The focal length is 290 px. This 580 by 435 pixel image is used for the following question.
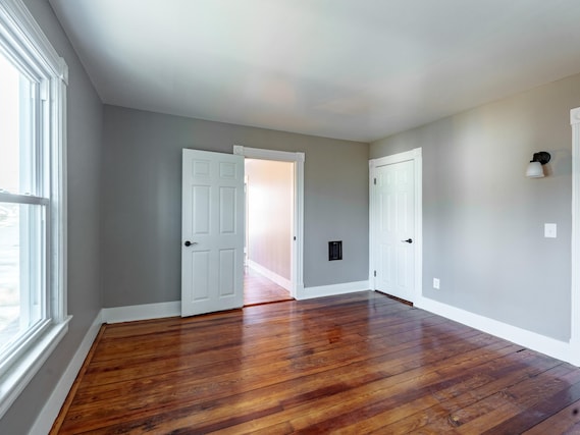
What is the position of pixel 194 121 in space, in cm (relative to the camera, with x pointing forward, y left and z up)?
(363, 121, 121)

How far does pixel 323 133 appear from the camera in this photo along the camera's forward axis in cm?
432

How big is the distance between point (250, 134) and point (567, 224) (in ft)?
11.4

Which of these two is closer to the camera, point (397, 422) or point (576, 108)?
point (397, 422)

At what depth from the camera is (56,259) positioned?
5.74ft

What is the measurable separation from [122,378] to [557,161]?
4.04 meters

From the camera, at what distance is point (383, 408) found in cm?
189

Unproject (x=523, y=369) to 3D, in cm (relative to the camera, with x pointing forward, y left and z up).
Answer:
(238, -191, -124)

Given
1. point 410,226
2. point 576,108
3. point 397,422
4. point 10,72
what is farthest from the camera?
point 410,226

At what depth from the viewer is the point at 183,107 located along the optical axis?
3268 mm

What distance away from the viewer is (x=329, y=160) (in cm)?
451

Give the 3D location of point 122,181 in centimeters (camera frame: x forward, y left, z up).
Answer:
(330, 193, 41)

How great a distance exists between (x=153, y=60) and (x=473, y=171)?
338 cm

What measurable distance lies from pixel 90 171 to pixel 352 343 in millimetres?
2959

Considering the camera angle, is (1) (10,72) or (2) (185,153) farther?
(2) (185,153)

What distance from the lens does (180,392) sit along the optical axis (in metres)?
2.02

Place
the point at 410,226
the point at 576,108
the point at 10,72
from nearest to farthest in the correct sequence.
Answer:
1. the point at 10,72
2. the point at 576,108
3. the point at 410,226

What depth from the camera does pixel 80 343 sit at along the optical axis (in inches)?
89.5

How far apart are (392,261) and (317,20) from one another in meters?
3.46

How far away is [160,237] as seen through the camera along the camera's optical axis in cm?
347

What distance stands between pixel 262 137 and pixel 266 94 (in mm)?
1157

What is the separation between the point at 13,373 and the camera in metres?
1.25

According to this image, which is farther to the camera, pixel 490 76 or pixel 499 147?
pixel 499 147
